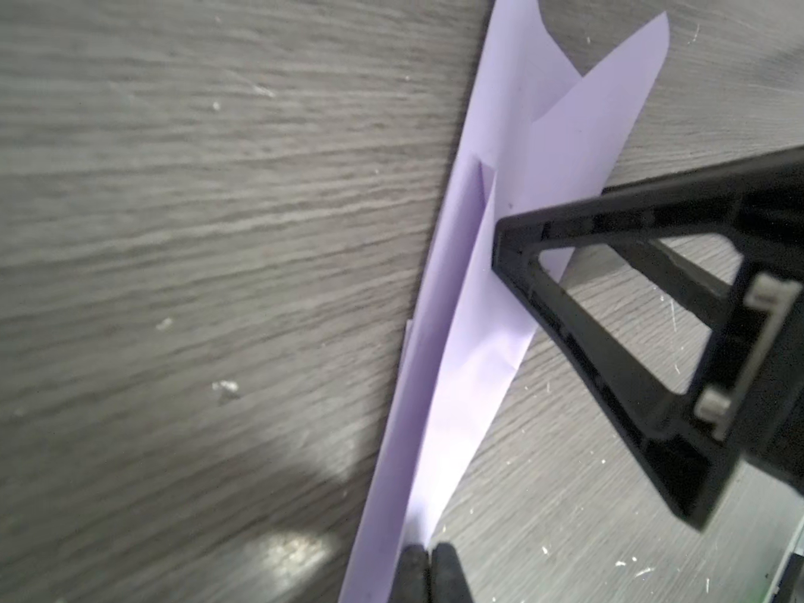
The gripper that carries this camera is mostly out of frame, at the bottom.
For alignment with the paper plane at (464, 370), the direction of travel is right.
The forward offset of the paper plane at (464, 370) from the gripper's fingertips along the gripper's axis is 1.5 inches.
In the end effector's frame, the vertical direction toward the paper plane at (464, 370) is up.
